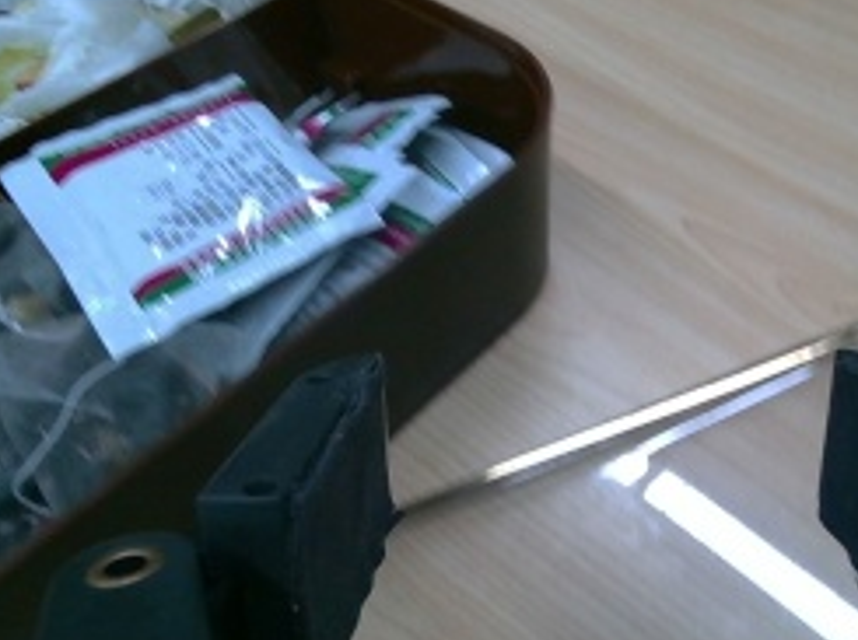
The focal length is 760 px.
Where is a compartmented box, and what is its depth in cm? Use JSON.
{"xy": [348, 33], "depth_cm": 26.6}
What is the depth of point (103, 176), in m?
0.194
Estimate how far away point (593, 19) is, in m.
0.338
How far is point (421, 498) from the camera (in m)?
0.206
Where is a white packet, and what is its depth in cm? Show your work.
Pixel: (180, 201)
Edges: (60, 262), (296, 140)
Size in the image = sqrt((296 - 60)^2 + (262 - 140)^2) = 266 px
Real size: about 6.5 cm
Depth = focal length * real size / size in the image = 760 * 6.5 / 266 = 18.6 cm
